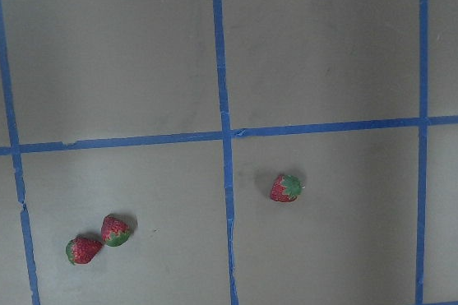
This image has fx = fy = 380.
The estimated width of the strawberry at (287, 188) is 3.1 centimetres.
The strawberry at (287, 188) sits 43.1 centimetres from the camera.
